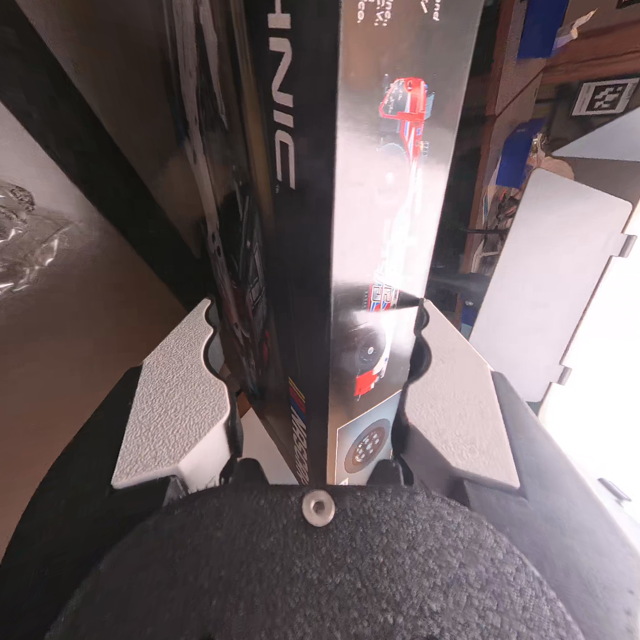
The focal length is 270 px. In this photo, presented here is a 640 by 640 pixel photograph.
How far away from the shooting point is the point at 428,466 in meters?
0.067

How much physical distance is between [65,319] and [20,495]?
0.177 metres

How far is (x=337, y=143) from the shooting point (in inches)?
3.17

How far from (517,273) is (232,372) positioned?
0.314 metres

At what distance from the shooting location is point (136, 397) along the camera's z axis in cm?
7.5

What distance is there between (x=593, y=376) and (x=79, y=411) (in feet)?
1.466

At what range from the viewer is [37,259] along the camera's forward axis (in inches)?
7.11

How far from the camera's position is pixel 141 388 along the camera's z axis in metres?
0.079

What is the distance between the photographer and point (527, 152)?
3.843 ft

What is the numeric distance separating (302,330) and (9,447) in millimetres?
309

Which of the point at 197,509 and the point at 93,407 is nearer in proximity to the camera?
the point at 197,509

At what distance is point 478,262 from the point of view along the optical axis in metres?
1.542

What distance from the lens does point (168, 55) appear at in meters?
0.221

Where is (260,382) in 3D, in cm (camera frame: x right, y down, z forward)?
(-5.0, 5.2, 22.5)

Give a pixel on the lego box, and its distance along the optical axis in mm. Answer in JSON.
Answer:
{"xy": [374, 207], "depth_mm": 97}

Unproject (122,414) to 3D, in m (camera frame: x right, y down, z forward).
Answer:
(-0.052, 0.025, 0.071)

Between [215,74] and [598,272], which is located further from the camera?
[598,272]

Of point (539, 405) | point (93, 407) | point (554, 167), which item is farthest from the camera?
point (93, 407)
